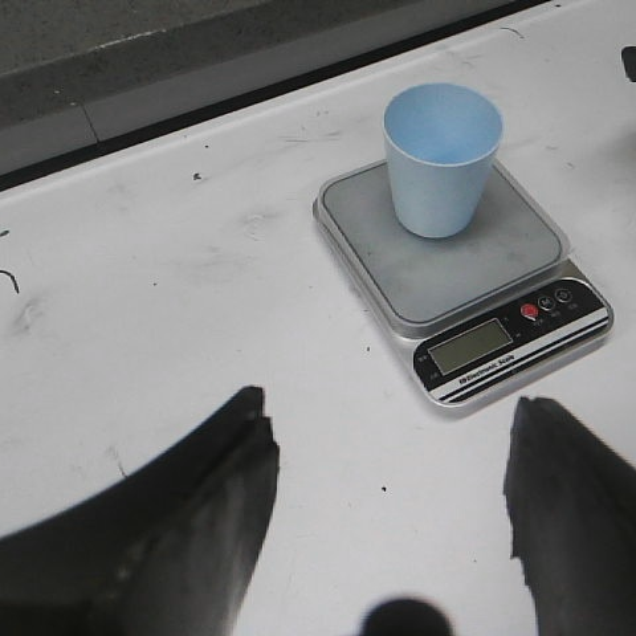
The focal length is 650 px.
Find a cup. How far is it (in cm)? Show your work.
Location: (443, 126)
Endpoints: (443, 84), (443, 236)
Apparent size = 236 - 84 = 152 px
Real size: about 9.9 cm
Depth = focal length * real size / apparent size = 650 * 9.9 / 152 = 42.3 cm
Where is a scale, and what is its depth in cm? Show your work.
Location: (486, 308)
Endpoints: (377, 316), (544, 213)
Apparent size = sqrt((544 - 377)^2 + (316 - 213)^2) = 196 px
Real size: about 14.3 cm
Depth = focal length * real size / apparent size = 650 * 14.3 / 196 = 47.4 cm
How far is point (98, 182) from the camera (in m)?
0.527
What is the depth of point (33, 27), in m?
0.484
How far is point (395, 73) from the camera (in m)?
0.620
